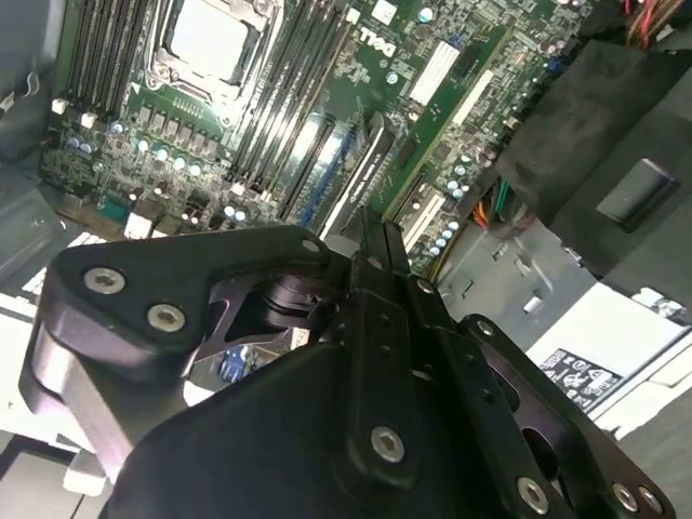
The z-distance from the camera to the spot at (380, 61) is 295 millimetres.
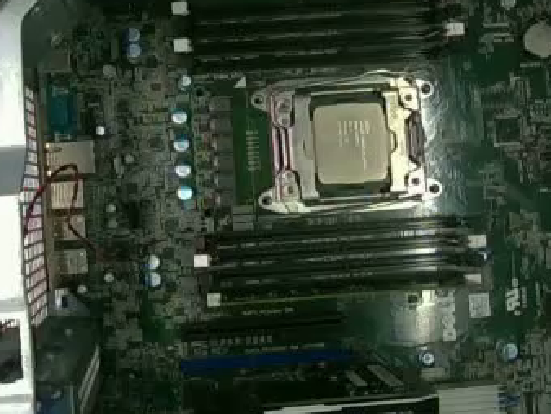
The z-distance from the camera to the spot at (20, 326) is 197 millimetres.
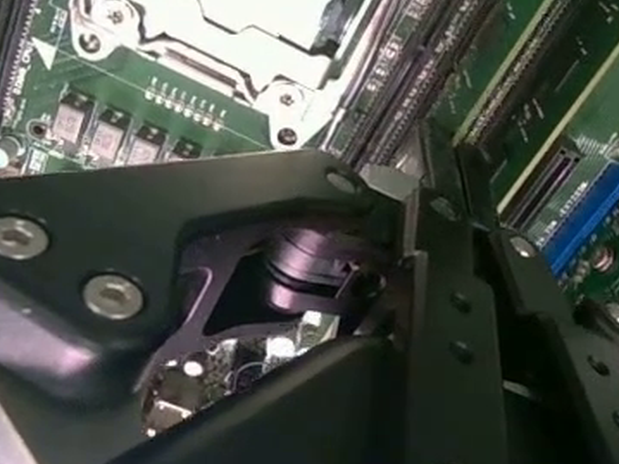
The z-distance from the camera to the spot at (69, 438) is 70 millimetres.
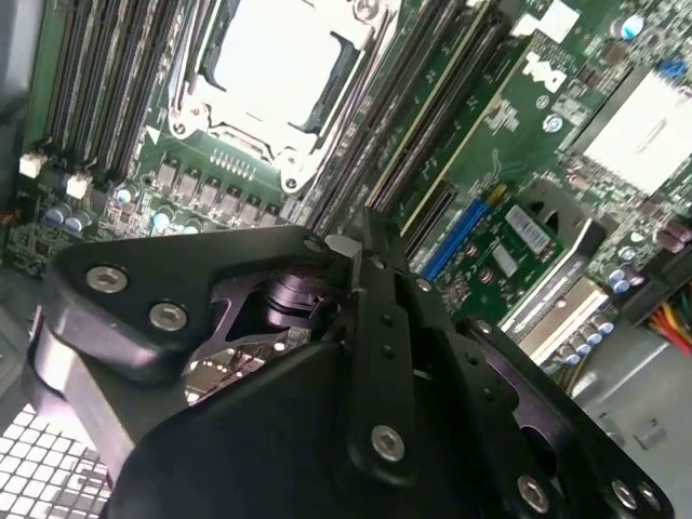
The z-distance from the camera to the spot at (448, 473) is 71 millimetres.
